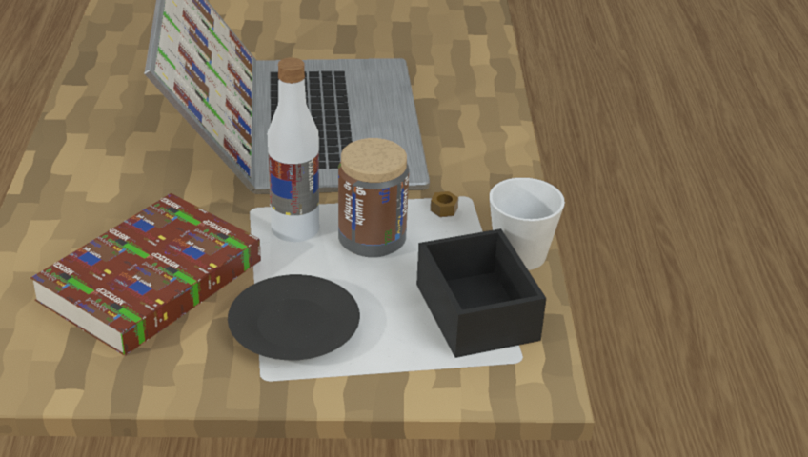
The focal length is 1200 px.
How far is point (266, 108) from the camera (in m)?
1.709
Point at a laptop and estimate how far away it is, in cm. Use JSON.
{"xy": [249, 89], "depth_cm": 172.0}
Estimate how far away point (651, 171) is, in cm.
272.9
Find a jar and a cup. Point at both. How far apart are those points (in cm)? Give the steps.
Jar: at (373, 197), depth ≈ 139.7 cm
Cup: at (527, 206), depth ≈ 147.1 cm
Difference across the image ≈ 18.7 cm
Depth difference = 147.1 - 139.7 = 7.4 cm
Total distance = sqrt(difference across the image^2 + depth difference^2) = sqrt(18.7^2 + 7.4^2) = 20.1 cm
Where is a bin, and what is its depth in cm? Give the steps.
Location: (479, 284)
Edges: (426, 302), (533, 281)
Size in pixels = sqrt((533 - 426)^2 + (302 - 281)^2) = 109 px
Real size ≈ 12.7 cm
Distance from the camera = focal length * real size / size in pixels = 1200 * 12.7 / 109 = 139.8 cm
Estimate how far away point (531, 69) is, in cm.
310.0
